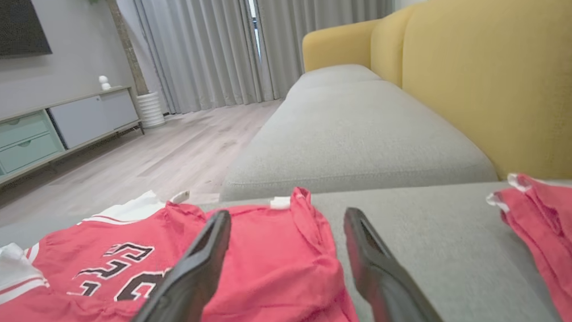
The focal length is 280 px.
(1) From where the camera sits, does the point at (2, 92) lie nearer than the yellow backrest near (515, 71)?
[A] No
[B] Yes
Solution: [A]
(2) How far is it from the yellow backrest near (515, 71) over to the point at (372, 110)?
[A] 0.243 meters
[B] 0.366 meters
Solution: [B]
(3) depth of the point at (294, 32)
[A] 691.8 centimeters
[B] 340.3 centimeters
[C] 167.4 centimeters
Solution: [B]
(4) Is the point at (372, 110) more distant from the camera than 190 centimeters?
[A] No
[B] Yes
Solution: [A]
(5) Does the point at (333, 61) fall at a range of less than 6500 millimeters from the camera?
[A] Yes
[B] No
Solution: [A]
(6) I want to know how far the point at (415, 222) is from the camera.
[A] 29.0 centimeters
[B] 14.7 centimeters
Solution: [A]
